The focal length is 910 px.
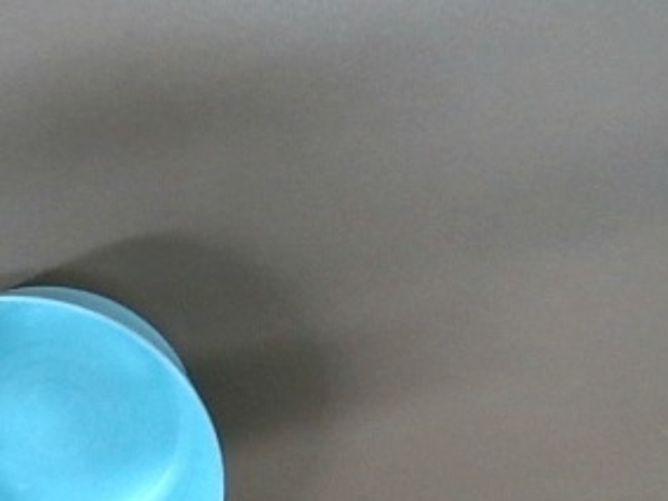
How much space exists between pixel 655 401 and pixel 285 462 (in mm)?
133

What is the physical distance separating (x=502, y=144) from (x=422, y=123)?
2.8 cm

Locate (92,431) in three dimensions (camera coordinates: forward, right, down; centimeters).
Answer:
(31.9, -8.5, 6.4)

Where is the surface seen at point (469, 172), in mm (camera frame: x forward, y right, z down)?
(305, 44, -26)

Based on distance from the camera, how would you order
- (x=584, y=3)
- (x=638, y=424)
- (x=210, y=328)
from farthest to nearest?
1. (x=638, y=424)
2. (x=210, y=328)
3. (x=584, y=3)

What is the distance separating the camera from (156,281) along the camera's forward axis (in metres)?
0.308

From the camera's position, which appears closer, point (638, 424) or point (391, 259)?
point (391, 259)

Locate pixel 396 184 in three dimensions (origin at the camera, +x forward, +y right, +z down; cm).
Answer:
(30.4, 2.0, -2.2)

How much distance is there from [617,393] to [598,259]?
0.166 ft

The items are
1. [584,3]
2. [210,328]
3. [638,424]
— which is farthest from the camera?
[638,424]

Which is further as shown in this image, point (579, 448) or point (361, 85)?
point (579, 448)

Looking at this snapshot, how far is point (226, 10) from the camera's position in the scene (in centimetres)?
28.4

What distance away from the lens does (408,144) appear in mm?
300

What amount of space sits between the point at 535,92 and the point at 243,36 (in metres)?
0.096

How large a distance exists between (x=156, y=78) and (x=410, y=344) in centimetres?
12.5

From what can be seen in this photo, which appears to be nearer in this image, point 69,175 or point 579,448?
point 69,175

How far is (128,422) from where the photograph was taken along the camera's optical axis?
1.047 ft

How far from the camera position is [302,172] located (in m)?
0.301

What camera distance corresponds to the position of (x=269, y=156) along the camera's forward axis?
0.298 m

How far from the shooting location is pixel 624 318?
1.061 feet

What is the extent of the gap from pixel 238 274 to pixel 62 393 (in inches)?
2.99

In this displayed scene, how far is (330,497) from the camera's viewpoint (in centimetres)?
33.4

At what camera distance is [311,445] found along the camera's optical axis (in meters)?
0.328
